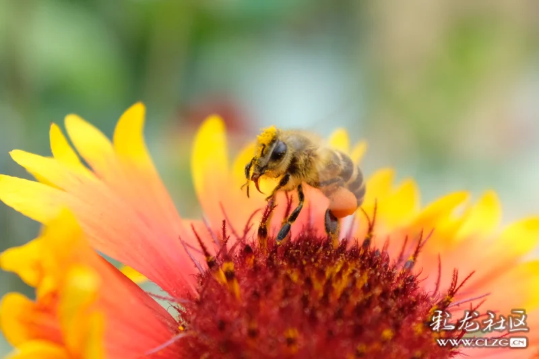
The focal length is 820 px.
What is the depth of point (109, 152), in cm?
8.0
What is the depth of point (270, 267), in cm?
7.3
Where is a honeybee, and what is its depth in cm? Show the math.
Location: (304, 169)
Endpoints: (255, 146), (362, 201)
Span in the image = √((362 − 255)² + (201 − 146)²) = 120 px
Real span ≈ 1.2 cm
Depth = focal length × real span ÷ span in the image = 820 × 1.2 ÷ 120 = 8.2 cm
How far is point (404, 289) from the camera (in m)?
0.076
